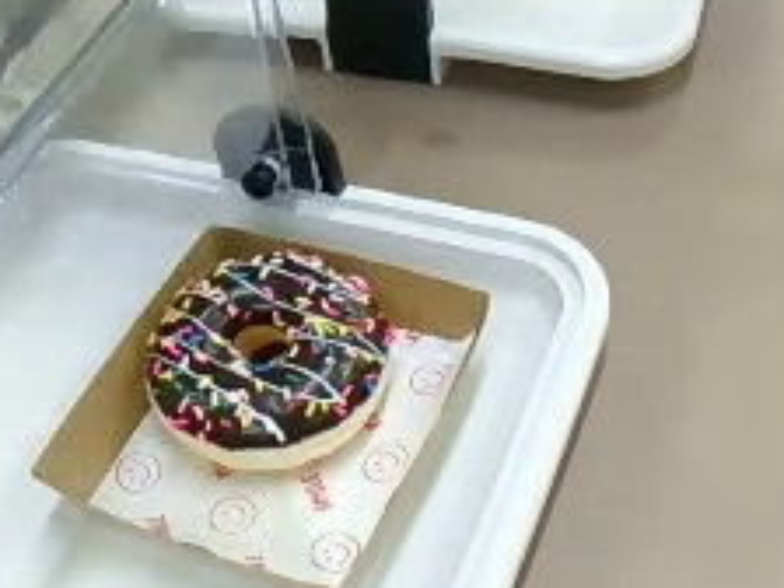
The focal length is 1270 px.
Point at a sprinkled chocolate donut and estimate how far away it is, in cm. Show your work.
Position in the image: (267, 355)
Edge pixels: (166, 309), (373, 412)
Size in the image = sqrt((373 - 166)**2 + (412 - 309)**2) = 231 px
Physical size ~ 9.2 cm
Distance from the camera = focal length * physical size / size in the image = 1270 * 9.2 / 231 = 50.6 cm
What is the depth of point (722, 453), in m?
0.455
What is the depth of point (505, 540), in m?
0.420
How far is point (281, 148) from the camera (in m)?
0.520
